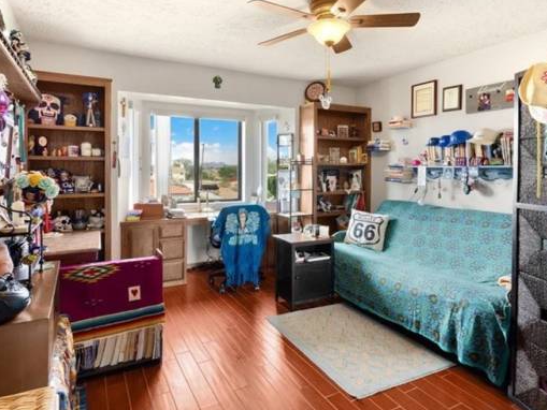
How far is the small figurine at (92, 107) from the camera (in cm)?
347.9
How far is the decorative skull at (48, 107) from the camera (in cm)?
327.3
